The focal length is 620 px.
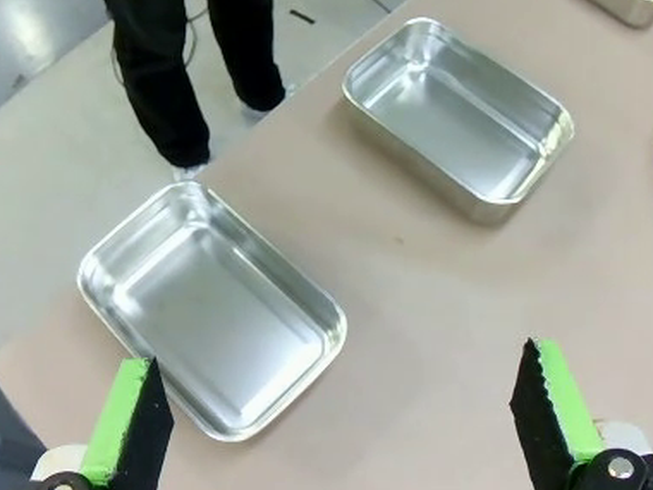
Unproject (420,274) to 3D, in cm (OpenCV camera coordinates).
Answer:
(7.6, 2.4, 50.3)

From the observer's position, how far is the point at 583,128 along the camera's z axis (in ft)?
1.862

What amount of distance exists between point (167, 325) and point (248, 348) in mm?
67

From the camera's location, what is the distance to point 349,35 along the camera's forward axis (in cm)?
172.5

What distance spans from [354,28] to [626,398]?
1.491 metres

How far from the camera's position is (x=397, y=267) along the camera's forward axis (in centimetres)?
50.5

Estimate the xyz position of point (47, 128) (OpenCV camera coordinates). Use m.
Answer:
(-0.780, -0.320, 1.602)

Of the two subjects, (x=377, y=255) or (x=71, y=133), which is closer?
(x=377, y=255)

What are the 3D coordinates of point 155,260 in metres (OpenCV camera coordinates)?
(-0.138, 0.014, 0.493)

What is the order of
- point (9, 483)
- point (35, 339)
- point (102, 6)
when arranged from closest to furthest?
point (35, 339) < point (9, 483) < point (102, 6)

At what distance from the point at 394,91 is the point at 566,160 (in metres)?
0.175

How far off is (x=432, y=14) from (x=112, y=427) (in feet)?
1.971

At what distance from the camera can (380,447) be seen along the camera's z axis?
44.6 cm

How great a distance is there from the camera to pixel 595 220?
52.6 centimetres

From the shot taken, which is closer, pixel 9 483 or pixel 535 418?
pixel 535 418

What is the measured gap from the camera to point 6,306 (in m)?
1.394

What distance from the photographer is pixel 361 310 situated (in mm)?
489

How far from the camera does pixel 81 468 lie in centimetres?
10.0

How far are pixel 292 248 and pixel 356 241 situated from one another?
53mm

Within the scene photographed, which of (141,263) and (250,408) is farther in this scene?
(141,263)

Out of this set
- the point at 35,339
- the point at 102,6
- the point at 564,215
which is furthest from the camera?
the point at 102,6

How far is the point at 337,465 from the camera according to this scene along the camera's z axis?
44.0 cm

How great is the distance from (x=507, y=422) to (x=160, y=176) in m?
1.263
